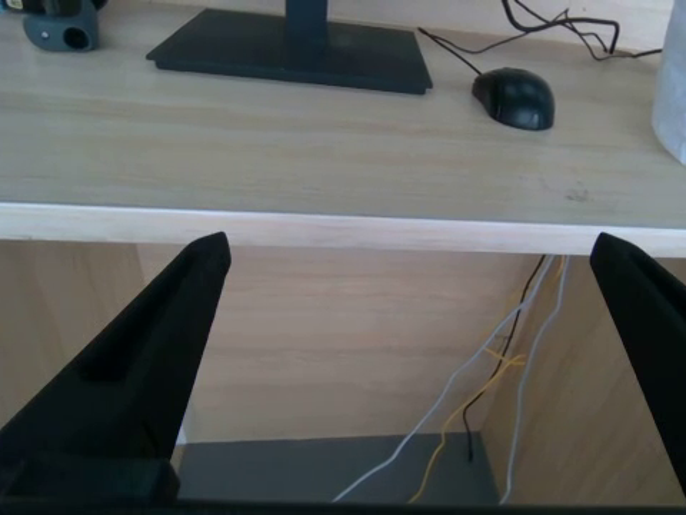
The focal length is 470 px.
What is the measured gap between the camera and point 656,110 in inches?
12.88

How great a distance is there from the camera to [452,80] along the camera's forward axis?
414mm

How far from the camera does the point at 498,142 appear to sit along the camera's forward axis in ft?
1.021

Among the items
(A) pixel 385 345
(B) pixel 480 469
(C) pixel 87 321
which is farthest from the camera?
(B) pixel 480 469

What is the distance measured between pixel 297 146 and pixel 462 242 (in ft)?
0.388

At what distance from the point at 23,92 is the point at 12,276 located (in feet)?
0.715

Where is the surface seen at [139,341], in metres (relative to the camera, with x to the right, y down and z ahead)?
(-0.039, 0.016, 0.093)

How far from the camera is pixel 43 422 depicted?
0.235 ft

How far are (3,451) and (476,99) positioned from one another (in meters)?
0.387

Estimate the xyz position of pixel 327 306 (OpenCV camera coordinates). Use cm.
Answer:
(-2.7, 9.1, 84.8)

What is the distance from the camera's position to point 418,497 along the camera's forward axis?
1014 millimetres

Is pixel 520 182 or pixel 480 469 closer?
pixel 520 182

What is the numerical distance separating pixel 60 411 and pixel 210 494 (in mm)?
1066

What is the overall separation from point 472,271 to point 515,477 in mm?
489

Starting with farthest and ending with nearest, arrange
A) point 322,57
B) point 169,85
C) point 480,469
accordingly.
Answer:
point 480,469 → point 322,57 → point 169,85

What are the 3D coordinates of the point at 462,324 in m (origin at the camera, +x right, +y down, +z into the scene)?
(0.234, 0.131, 0.894)

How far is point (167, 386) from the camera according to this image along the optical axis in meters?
0.091

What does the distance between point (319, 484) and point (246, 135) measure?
919 mm

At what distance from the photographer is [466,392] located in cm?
101.2

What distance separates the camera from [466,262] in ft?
2.641

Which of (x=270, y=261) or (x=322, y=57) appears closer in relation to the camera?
(x=322, y=57)

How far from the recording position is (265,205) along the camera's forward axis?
0.225m

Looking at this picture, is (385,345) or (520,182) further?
(385,345)
